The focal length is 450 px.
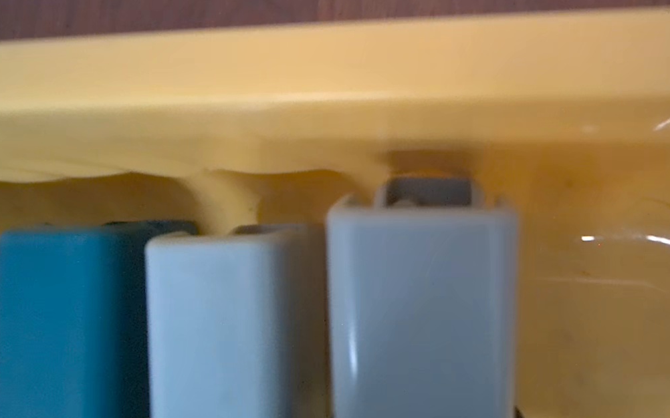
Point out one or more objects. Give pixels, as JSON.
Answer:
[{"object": "outermost grey pruning pliers", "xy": [420, 340]}]

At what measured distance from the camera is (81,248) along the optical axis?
10.1 centimetres

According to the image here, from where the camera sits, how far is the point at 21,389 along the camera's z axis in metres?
0.105

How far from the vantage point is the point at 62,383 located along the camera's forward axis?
0.102 meters

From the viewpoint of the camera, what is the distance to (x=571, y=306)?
10.2 cm

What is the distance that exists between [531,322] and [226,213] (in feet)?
0.270

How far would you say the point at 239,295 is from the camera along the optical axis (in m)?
0.088

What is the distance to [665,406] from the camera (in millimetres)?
96

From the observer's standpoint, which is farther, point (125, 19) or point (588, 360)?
point (125, 19)

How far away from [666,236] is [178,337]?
0.347 feet

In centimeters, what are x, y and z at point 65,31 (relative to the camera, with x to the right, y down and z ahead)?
(-7.6, -4.9, 14.9)

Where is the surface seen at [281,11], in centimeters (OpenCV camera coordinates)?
(-1.3, -5.1, 12.7)

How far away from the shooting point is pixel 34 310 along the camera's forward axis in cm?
10.4

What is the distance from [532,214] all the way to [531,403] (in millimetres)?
44

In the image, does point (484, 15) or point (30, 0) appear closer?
point (484, 15)

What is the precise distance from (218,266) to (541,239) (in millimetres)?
72

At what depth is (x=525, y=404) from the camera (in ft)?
0.350
